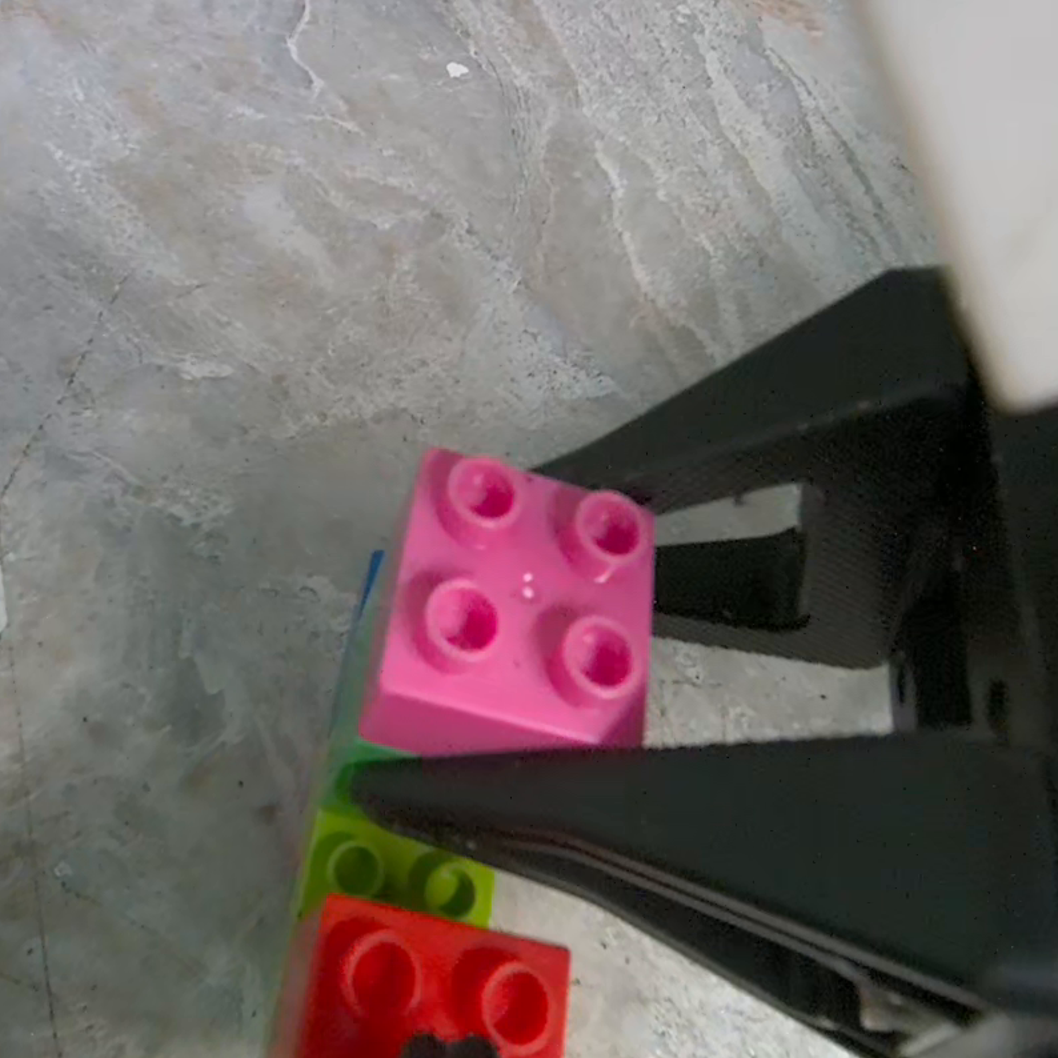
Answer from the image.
In the image, to move the pink brick at (512, 634) to the red lego brick at (388, 974), is the direction down or up?
=> down
Would the pink brick at (512, 634) be narrow enough for fingers opened to 7 cm?
=> yes
